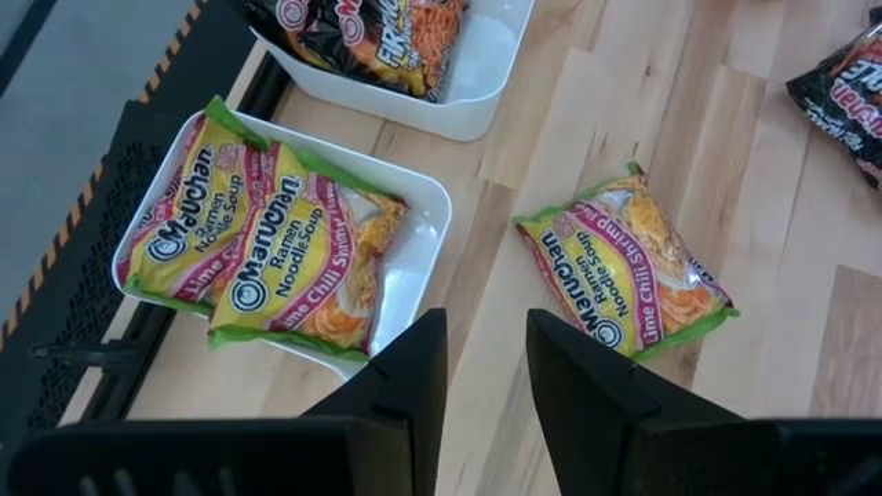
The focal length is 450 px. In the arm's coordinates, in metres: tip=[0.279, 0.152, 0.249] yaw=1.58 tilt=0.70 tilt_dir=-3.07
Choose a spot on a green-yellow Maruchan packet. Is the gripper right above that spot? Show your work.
Green-yellow Maruchan packet: pixel (638, 294)
Where the gripper would land: (478, 387)
Gap right in the image ≈ 0.117 m
Gap up in the image ≈ 0.060 m
Image right, in the arm's axes = (cos(yaw), sin(yaw)) = (cos(1.58), sin(1.58)) = (-0.009, 1.000)
Image up, in the arm's axes = (-sin(yaw), cos(yaw)) = (-1.000, -0.009)
Move = gap right * image right + gap up * image up = 0.117 * (-0.009, 1.000) + 0.060 * (-1.000, -0.009) = (-0.061, 0.116) m
New position = tip + move = (0.279, 0.152) + (-0.061, 0.116) = (0.218, 0.268) m
Distance to move = sqrt((-0.061)^2 + 0.116^2) = 0.131 m
Lined up (within 0.02 m)? 0.131 >= 0.02, so no
